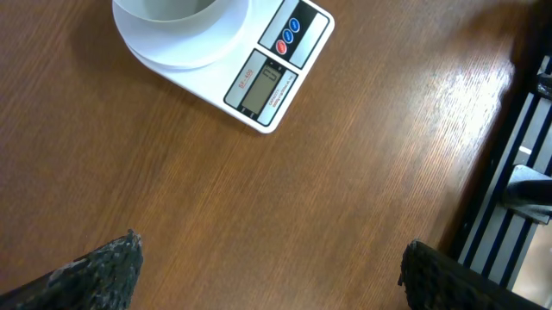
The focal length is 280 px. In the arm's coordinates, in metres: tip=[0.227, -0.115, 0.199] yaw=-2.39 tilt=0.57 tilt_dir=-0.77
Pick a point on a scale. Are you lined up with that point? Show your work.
Scale: pixel (240, 59)
Where the gripper would land: (281, 208)
Gap right in the picture ≈ -0.044 m
Gap up in the picture ≈ 0.156 m
Picture right, in the arm's axes = (cos(yaw), sin(yaw)) = (cos(-2.39), sin(-2.39)) = (-0.731, -0.683)
Picture up, in the arm's axes = (-sin(yaw), cos(yaw)) = (0.683, -0.731)
Move = gap right * picture right + gap up * picture up = -0.044 * (-0.731, -0.683) + 0.156 * (0.683, -0.731) = (0.139, -0.084) m
Target = tip + move = (0.227, -0.115) + (0.139, -0.084) = (0.366, -0.199) m
Length of the move = sqrt(0.139^2 + (-0.084)^2) = 0.162 m
Lined up (within 0.02 m)? 0.162 >= 0.02, so no
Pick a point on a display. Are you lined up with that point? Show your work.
Display: pixel (269, 77)
Where the gripper would land: (281, 208)
Gap right in the picture ≈ -0.014 m
Gap up in the picture ≈ 0.139 m
Picture right, in the arm's axes = (cos(yaw), sin(yaw)) = (cos(-2.39), sin(-2.39)) = (-0.731, -0.683)
Picture up, in the arm's axes = (-sin(yaw), cos(yaw)) = (0.683, -0.731)
Move = gap right * picture right + gap up * picture up = -0.014 * (-0.731, -0.683) + 0.139 * (0.683, -0.731) = (0.105, -0.092) m
Target = tip + move = (0.227, -0.115) + (0.105, -0.092) = (0.332, -0.207) m
Length of the move = sqrt(0.105^2 + (-0.092)^2) = 0.140 m
Lined up (within 0.02 m)? 0.140 >= 0.02, so no
